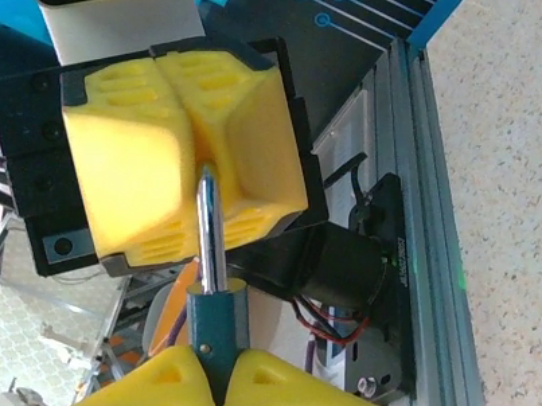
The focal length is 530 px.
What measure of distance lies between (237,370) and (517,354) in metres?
0.250

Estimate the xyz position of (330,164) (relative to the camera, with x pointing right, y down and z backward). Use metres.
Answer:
(0.071, -0.047, -0.653)

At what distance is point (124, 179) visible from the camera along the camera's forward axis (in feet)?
0.334

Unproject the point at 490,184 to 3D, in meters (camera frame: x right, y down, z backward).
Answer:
(0.143, -0.012, -0.362)

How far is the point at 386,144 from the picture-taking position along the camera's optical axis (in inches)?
20.84

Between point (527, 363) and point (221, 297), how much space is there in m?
0.245

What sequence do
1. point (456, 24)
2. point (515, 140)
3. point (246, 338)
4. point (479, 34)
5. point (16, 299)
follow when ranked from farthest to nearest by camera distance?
point (16, 299) → point (456, 24) → point (479, 34) → point (515, 140) → point (246, 338)

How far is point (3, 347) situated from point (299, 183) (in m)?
3.767

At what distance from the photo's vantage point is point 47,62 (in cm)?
22.4

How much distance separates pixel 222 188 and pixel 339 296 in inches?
12.58

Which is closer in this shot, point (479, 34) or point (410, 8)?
point (479, 34)

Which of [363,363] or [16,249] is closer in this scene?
[363,363]

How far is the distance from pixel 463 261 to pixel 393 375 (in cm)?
8.8

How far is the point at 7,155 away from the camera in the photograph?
0.153 metres

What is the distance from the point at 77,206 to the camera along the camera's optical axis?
16.7cm

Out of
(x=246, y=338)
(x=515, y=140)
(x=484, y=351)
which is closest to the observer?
(x=246, y=338)

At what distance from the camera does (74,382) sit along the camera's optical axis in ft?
10.347

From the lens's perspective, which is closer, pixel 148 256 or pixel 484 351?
pixel 148 256

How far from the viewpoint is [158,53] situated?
0.482 ft

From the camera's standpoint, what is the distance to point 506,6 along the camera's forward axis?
1.406ft

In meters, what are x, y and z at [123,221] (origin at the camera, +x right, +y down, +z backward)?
(-0.030, 0.004, -0.105)

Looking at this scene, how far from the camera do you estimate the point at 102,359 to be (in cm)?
294.7
